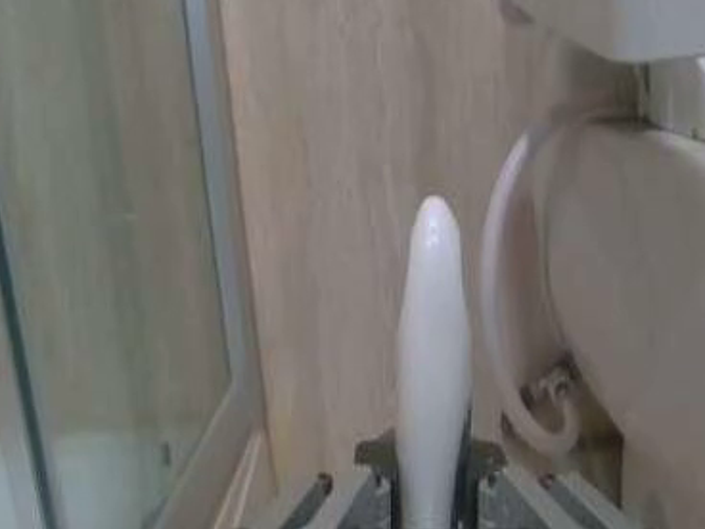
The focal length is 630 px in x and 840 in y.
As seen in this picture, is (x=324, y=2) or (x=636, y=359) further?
(x=324, y=2)

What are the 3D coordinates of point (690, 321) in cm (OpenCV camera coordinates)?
(20.5, 2.6, 36.3)

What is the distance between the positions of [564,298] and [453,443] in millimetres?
402

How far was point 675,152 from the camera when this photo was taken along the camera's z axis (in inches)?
14.41

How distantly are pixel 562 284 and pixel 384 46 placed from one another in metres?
0.318

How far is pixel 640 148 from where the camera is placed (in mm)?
403

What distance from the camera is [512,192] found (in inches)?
20.00

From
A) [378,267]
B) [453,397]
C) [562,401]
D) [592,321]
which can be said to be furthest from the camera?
[378,267]

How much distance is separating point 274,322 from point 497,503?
0.647 metres

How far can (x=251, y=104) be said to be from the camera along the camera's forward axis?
2.496 feet

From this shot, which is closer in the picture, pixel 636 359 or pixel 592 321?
pixel 636 359

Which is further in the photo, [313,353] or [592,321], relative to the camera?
[313,353]

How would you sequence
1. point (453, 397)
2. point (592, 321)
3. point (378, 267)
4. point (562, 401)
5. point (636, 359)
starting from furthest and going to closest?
point (378, 267) > point (562, 401) > point (592, 321) > point (636, 359) > point (453, 397)

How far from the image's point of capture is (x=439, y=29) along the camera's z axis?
728 mm

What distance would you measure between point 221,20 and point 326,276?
262 millimetres

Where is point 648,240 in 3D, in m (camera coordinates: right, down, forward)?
(0.197, -0.012, 0.402)

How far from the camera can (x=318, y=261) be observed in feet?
2.548

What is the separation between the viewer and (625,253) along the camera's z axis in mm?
433

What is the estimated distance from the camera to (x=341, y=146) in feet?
2.479

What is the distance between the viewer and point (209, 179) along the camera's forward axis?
747 millimetres

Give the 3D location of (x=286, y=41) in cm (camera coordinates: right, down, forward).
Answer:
(-7.8, -19.7, 74.7)

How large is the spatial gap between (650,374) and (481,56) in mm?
399

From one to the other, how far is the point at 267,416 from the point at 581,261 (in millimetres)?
448
